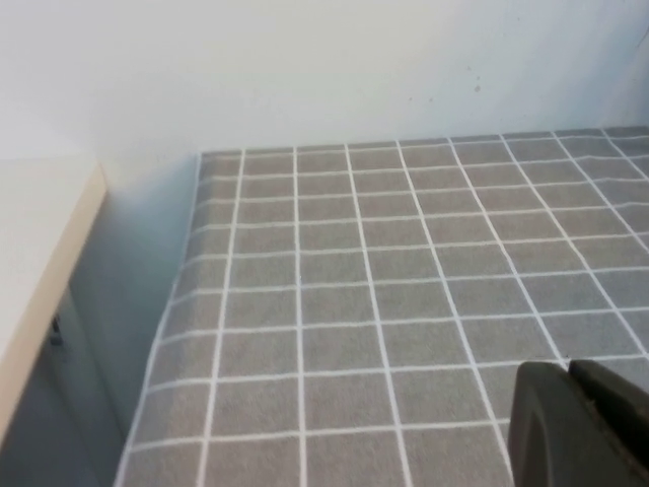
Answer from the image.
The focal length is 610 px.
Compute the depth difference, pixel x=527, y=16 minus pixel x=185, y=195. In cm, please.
-8.9

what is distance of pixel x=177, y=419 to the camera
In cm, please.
34.4

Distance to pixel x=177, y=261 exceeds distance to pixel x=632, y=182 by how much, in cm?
15.8

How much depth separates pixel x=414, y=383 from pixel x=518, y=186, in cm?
17.3

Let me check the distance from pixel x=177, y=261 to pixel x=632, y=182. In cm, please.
45.7

